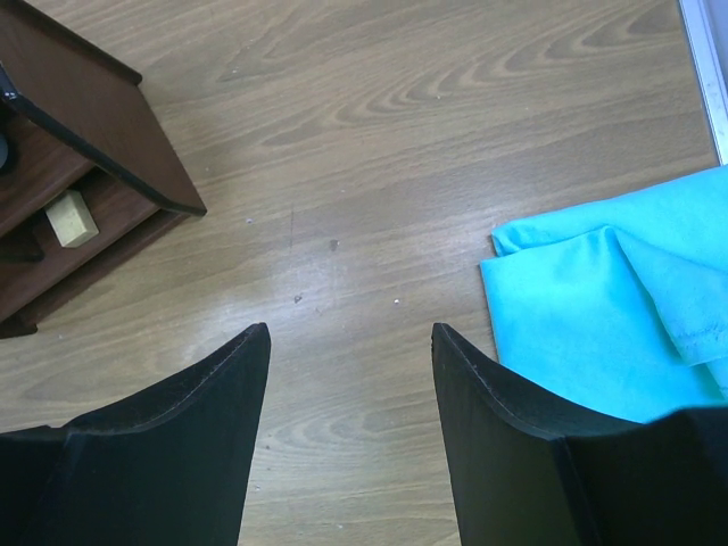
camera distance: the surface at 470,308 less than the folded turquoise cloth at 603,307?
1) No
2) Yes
1
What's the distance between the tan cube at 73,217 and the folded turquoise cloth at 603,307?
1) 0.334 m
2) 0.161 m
1
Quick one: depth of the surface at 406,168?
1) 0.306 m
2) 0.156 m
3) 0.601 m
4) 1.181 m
1
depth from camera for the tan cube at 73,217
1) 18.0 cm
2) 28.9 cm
2
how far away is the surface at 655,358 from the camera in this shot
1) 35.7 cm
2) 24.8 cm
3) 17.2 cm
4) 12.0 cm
2
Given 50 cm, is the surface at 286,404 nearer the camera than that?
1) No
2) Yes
2
